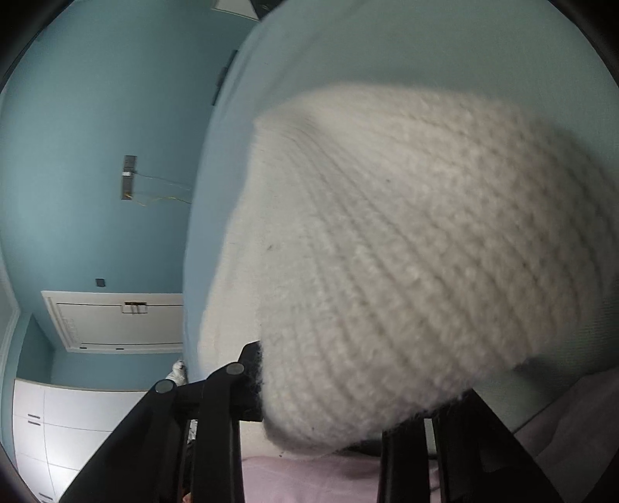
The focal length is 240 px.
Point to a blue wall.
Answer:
(96, 135)

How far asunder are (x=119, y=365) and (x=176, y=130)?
2.271 meters

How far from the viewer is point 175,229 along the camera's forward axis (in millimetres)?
1544

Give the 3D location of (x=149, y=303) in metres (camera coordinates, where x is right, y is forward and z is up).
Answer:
(-1.445, 1.774, -0.384)

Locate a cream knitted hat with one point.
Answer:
(406, 251)

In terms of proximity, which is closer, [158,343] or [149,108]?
[149,108]

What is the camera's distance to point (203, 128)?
1240 millimetres

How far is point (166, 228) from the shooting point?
4.947 ft

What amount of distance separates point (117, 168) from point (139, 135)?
0.279 metres

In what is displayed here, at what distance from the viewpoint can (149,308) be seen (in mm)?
1802

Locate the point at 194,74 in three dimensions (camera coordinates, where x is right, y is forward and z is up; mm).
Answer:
(-705, 999, 1152)

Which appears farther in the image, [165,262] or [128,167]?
[165,262]

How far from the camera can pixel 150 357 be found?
1920 millimetres

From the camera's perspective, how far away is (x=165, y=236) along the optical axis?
5.035ft

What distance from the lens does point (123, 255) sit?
144.7 centimetres

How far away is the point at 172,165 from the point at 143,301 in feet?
4.082

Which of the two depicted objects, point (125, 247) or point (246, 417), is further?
point (125, 247)

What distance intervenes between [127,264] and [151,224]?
1.408 ft

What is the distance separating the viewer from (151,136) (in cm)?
110.9
